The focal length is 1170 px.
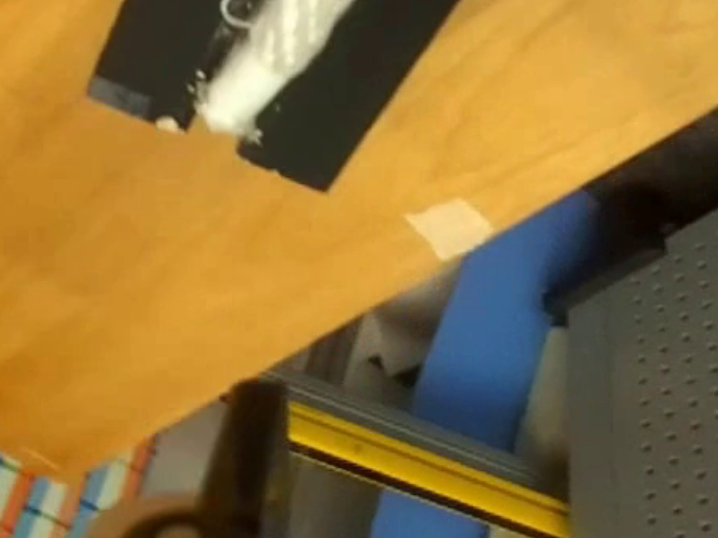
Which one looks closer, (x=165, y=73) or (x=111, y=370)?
(x=165, y=73)

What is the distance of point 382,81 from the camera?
29.7 centimetres

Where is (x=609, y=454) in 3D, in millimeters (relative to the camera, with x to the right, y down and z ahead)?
(233, 173, 1074)

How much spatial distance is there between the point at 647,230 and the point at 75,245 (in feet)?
3.202

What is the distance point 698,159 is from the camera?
1.227m

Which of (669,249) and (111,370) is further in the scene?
(669,249)

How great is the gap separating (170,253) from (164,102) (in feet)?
0.430

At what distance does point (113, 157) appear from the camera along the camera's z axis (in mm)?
397

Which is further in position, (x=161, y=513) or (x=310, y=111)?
(x=310, y=111)

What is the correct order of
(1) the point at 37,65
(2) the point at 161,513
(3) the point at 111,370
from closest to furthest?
(2) the point at 161,513 → (1) the point at 37,65 → (3) the point at 111,370

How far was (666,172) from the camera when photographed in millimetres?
1247

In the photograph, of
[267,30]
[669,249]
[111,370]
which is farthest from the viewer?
[669,249]

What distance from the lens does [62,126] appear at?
39.0 centimetres

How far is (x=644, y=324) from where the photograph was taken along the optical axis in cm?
115.5

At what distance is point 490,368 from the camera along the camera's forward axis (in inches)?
48.89

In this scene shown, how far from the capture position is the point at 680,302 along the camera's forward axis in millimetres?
1137

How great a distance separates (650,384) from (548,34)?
0.806m

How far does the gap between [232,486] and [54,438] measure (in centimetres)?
42.7

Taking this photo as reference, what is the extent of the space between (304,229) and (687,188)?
931 mm

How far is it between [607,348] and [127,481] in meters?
0.509

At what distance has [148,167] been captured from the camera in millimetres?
399

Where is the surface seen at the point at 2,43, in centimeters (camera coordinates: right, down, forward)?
(-11.1, -7.0, 36.7)

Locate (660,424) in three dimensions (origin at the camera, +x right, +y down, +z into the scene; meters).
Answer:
(0.274, 0.142, 1.051)
